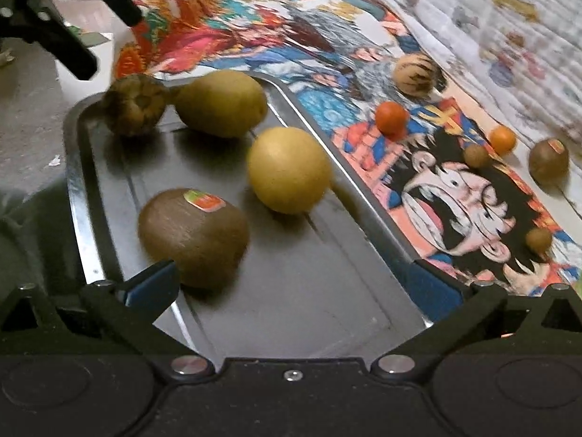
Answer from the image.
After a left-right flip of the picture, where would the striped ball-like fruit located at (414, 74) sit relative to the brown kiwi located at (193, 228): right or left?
Left.
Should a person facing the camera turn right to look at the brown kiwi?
Yes.
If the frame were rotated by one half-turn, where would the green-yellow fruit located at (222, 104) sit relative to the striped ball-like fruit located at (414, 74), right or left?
Right.
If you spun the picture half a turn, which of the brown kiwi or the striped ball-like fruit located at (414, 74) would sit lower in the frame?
The striped ball-like fruit.
